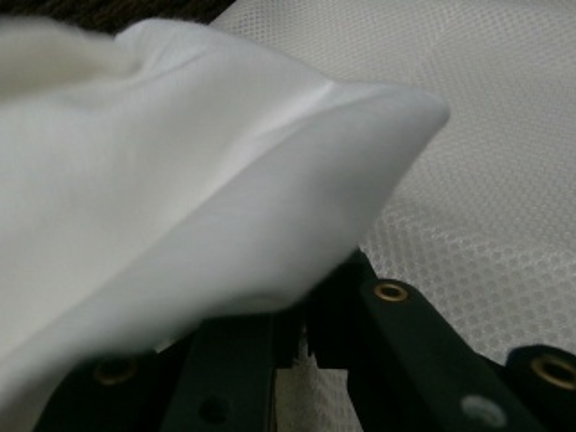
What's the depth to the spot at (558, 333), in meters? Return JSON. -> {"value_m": 0.118}
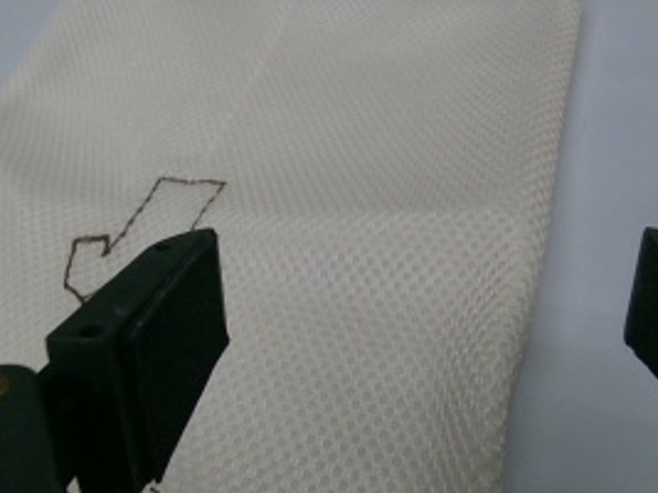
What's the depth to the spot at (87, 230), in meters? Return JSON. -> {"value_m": 0.232}
